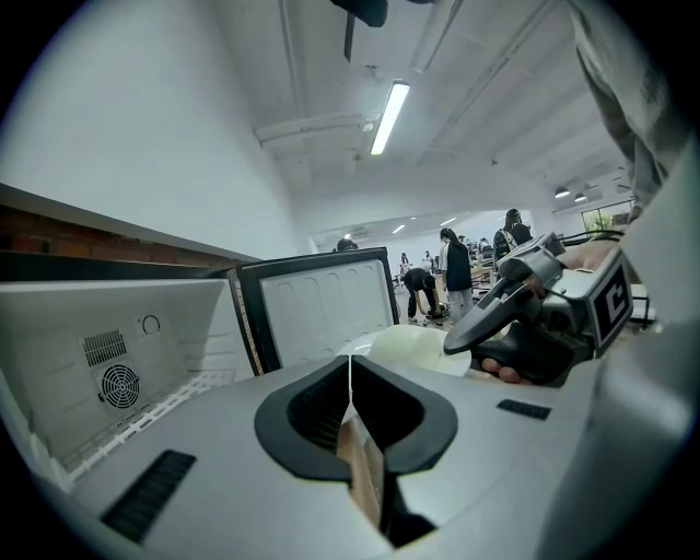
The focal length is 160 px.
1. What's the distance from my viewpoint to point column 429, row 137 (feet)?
7.0 feet
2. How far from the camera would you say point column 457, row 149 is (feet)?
8.2 feet
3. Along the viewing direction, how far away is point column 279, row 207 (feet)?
6.3 feet
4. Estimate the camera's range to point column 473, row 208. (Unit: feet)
10.3 feet
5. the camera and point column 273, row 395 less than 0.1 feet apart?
no
